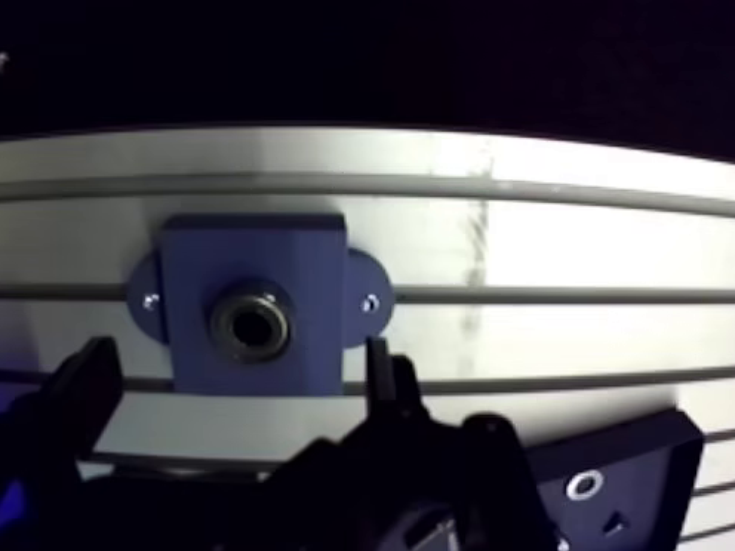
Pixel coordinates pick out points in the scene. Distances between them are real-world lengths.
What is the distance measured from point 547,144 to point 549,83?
3.175ft

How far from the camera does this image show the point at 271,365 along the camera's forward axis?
23.6cm

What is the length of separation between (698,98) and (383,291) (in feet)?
4.084

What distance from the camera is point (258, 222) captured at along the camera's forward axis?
0.225 m

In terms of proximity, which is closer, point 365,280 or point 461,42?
point 365,280

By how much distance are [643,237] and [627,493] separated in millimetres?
168

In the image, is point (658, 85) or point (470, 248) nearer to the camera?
point (470, 248)

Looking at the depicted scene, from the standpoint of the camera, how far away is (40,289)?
0.811 feet

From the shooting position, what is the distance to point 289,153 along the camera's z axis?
230mm

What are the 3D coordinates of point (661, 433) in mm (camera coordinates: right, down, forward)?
(165, 87, 279)

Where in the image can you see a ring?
[581,483]

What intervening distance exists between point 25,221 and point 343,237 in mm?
149

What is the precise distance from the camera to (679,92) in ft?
3.660

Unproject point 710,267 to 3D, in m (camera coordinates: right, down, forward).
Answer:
(0.185, -0.006, 0.266)

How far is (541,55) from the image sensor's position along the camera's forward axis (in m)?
1.072

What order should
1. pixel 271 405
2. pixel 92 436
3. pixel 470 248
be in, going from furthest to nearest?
pixel 271 405, pixel 470 248, pixel 92 436

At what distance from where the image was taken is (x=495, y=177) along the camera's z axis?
241 millimetres

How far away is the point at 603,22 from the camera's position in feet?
3.466
